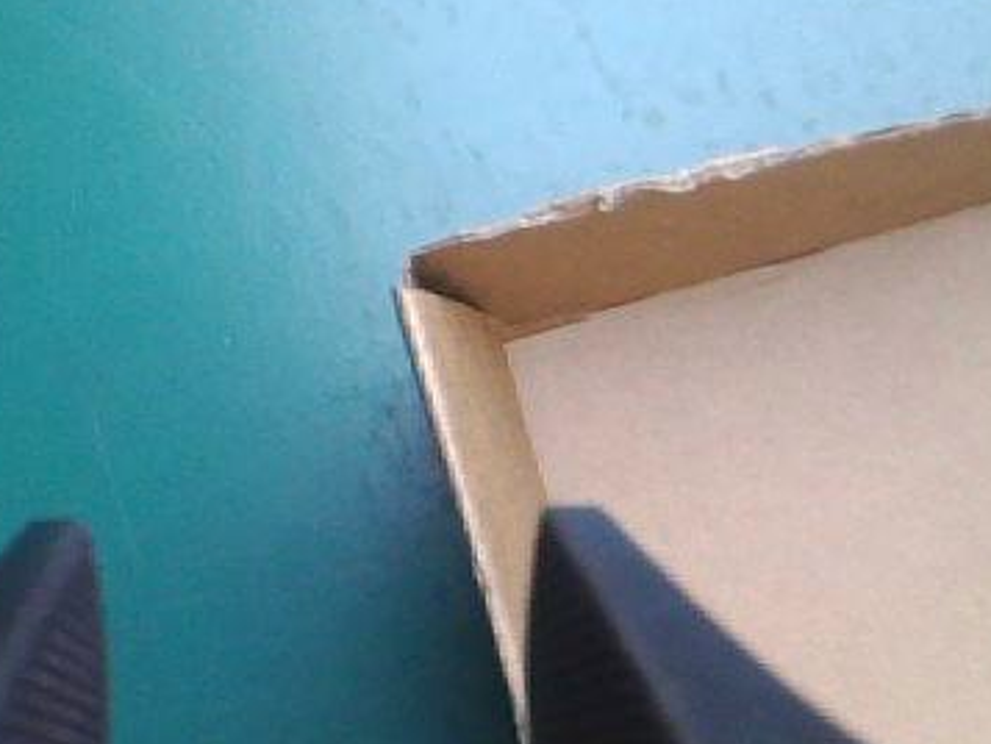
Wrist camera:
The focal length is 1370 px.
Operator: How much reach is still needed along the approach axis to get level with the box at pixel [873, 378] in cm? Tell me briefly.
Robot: Something like 18.5 centimeters.
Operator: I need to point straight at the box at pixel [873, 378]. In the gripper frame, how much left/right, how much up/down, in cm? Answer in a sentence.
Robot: Shift 13.1 centimeters to the right and 6.8 centimeters down.
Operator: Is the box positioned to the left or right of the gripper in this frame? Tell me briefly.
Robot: Looks like right.
